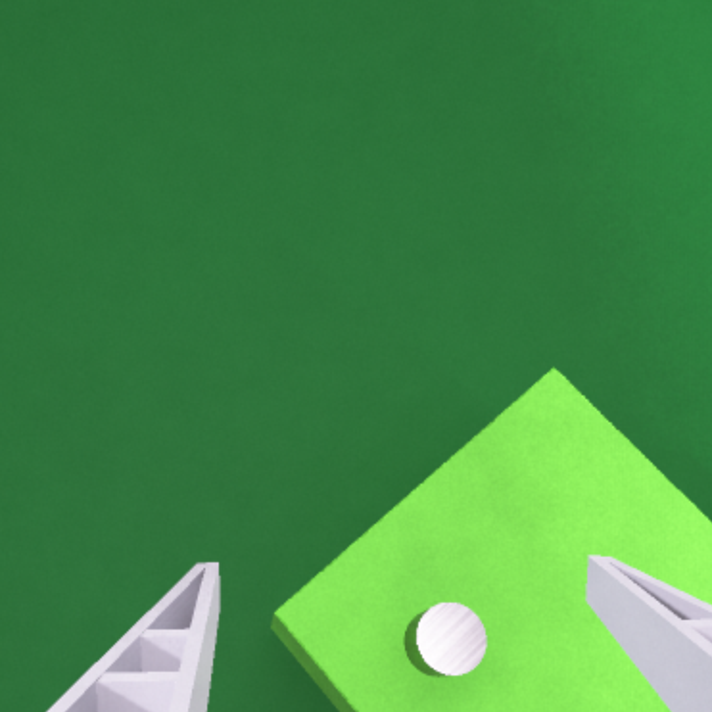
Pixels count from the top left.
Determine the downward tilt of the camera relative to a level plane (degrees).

66

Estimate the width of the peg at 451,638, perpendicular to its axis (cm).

1.6

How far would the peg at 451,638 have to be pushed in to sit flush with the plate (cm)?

1.7

